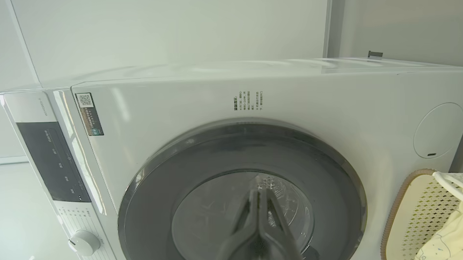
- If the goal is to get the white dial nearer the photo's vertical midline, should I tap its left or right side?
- Left
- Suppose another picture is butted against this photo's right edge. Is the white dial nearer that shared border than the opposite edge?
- No
